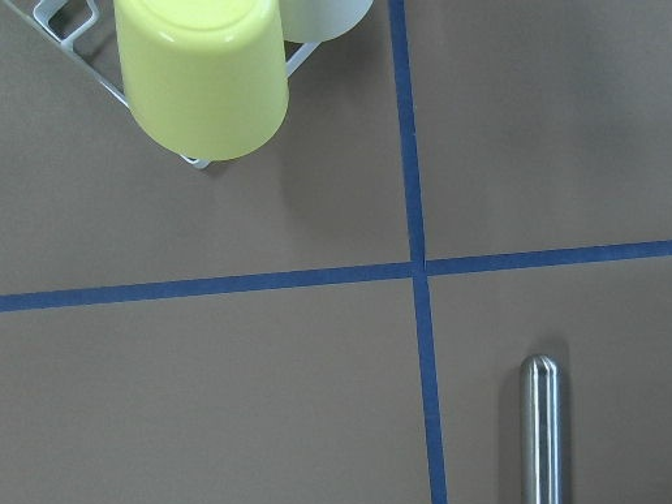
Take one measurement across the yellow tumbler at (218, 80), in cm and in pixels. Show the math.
Physical size ≈ 6.7 cm
Endpoints: (124, 80), (287, 80)
Apparent size = 287 - 124 = 163 px
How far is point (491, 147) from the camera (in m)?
0.379
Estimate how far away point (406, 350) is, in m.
0.378
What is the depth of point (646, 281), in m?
0.385
